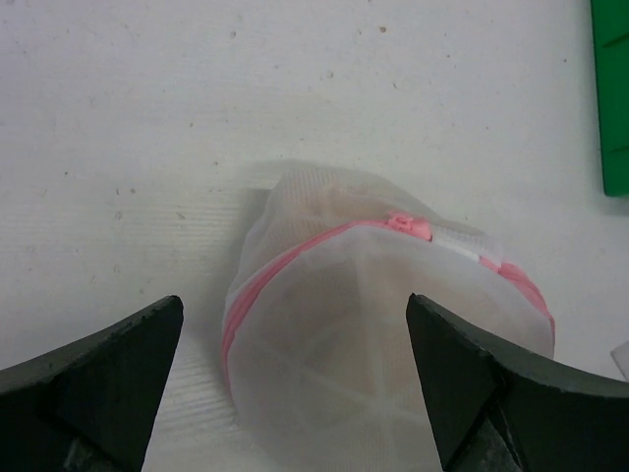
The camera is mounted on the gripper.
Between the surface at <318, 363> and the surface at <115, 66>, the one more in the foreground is the surface at <318, 363>.
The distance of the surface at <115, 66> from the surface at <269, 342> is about 183 mm.
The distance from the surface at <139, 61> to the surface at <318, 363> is 204 mm.
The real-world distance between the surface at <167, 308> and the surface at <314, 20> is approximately 247 mm.
